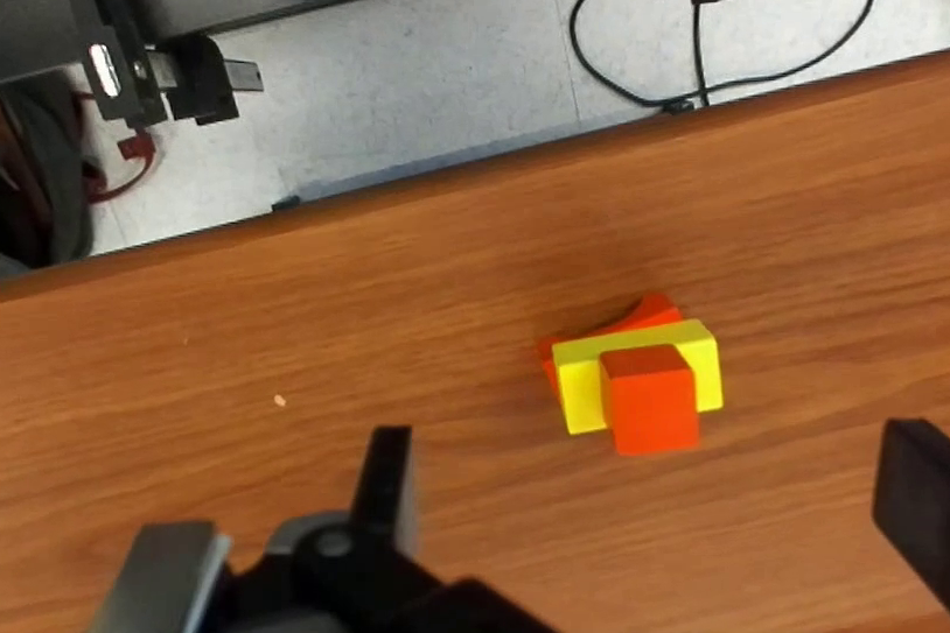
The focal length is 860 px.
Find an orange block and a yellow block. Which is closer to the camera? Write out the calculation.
Orange block: pixel (642, 373), depth ~ 30.3 cm
Yellow block: pixel (575, 353), depth ~ 33.7 cm
Compare the depths: 30.3 < 33.7
Closer to the camera: orange block
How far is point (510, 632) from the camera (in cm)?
8.9
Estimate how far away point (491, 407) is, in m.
0.389
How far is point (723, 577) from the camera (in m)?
0.418
